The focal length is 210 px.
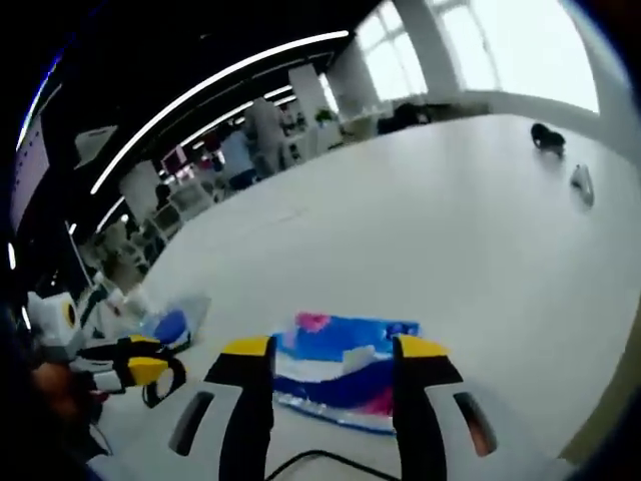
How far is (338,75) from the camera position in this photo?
4.442 meters

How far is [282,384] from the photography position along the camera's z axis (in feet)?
0.545

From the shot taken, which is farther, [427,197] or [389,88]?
[389,88]

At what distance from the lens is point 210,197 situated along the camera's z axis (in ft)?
7.163

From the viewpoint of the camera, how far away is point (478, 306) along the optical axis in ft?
0.570

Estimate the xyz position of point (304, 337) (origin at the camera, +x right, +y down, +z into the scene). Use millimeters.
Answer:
(-26, 94, 201)

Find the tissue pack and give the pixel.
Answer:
[346, 372]

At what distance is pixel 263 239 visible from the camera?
45.6cm

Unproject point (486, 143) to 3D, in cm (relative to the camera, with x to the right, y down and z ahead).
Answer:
(52.8, -34.2, 51.7)

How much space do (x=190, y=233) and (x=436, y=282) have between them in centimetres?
91.7

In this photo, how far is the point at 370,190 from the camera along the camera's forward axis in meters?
0.471

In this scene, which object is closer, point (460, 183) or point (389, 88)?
point (460, 183)

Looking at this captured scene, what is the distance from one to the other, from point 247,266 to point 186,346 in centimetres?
19.4

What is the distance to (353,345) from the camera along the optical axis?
7.09 inches

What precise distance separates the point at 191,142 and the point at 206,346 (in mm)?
5940

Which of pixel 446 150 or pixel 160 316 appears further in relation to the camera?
pixel 446 150

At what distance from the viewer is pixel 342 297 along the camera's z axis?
0.254 meters

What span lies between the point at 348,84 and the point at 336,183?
5.364 m
